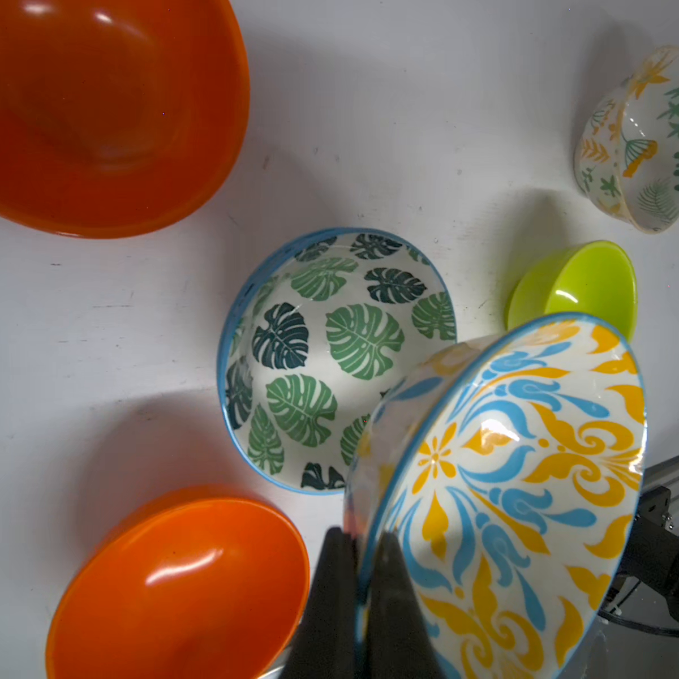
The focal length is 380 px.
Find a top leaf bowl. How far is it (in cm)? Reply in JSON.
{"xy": [343, 312], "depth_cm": 22.2}
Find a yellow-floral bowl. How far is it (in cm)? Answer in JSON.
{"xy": [497, 465], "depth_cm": 15.6}
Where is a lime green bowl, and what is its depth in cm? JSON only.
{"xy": [584, 279], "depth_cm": 29.6}
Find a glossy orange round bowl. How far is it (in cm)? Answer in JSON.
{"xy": [71, 109], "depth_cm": 16.0}
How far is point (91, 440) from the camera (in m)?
0.194
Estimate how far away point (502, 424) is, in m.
0.153
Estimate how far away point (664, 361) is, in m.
0.455
